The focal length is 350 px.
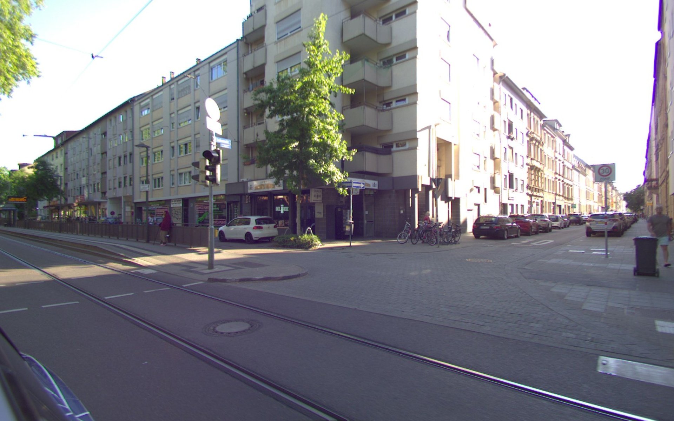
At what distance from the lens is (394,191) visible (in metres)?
22.0

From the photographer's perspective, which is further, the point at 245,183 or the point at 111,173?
the point at 111,173

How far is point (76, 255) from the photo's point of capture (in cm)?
1395

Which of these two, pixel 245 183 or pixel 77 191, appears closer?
pixel 245 183

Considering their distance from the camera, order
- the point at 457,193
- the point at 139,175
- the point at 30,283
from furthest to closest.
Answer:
the point at 139,175 → the point at 457,193 → the point at 30,283

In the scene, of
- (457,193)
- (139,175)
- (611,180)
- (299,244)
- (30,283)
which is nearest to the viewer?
(30,283)

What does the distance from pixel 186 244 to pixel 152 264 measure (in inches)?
129

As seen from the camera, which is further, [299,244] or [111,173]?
[111,173]

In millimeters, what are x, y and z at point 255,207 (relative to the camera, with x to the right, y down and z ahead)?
(-5780, -104, 26465)

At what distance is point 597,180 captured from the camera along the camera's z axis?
1198cm

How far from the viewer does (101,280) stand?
27.0 feet

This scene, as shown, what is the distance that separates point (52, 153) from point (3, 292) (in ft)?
278

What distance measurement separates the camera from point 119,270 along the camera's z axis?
1000 centimetres

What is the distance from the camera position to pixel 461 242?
18402 millimetres

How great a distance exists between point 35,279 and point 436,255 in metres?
11.6

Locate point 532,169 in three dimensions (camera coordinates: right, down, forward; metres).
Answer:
(25.52, -4.90, 44.46)

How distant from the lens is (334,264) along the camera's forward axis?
1083 centimetres

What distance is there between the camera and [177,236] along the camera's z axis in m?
14.7

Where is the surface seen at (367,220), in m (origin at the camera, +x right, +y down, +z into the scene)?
(2.35, 0.69, 23.34)

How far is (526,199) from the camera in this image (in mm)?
42022

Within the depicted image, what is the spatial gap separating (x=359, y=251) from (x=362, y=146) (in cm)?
837

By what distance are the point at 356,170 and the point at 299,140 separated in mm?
4786

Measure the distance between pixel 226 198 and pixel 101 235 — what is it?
31.0 feet
